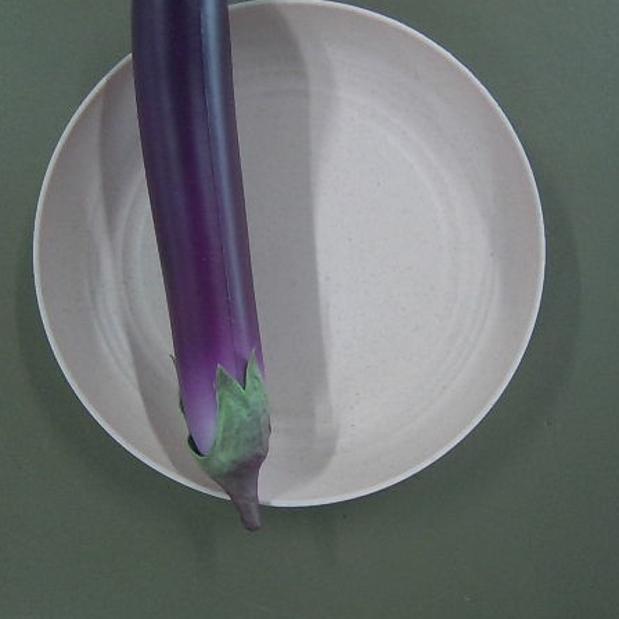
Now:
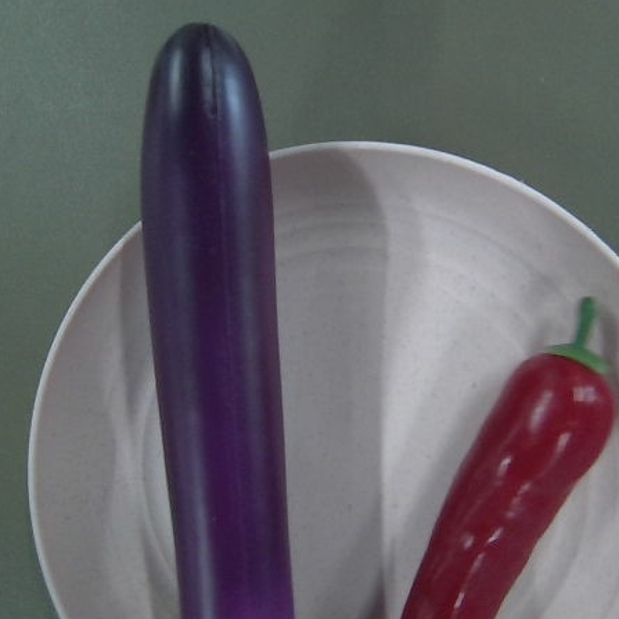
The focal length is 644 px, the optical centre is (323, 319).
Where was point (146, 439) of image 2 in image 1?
[124, 250]
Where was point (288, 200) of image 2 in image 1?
[233, 51]
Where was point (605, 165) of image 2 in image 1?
[455, 29]
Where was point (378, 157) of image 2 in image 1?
[301, 12]
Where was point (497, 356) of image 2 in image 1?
[393, 163]
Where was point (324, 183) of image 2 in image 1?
[260, 36]
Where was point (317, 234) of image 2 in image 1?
[255, 80]
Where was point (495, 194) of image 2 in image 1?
[385, 37]
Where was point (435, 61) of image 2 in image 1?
out of view
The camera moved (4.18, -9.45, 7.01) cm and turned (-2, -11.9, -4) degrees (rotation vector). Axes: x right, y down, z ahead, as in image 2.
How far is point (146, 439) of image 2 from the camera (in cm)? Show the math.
Same point in image 1: (124, 250)
Lens distortion: small
Without the rotation = (124, 250) rotated by (2, 11.9, 4) degrees = (269, 222)
Disparity in y = 222 - 439 = -217 px
Pixels from centre = 222 - 319 = -97 px
Depth = (focal length · move down - pixels from centre · move ahead) / disparity = (644 · (-9.45) - (-97) · 7.01) / (-217) = (-6085.8 - (-679.97)) / (-217) = -5405.83 / (-217) = 24.9 cm
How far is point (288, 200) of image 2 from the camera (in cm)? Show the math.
Same point in image 1: (233, 51)
Lens distortion: small
Without the rotation = (233, 51) rotated by (2, 11.9, 4) degrees = (387, 24)
Disparity in y = 24 - 200 = -176 px
Pixels from centre = 24 - 319 = -295 px
Depth = (focal length · move down - pixels from centre · move ahead) / disparity = (644 · (-9.45) - (-295) · 7.01) / (-176) = (-6085.8 - (-2067.95)) / (-176) = -4017.85 / (-176) = 22.8 cm
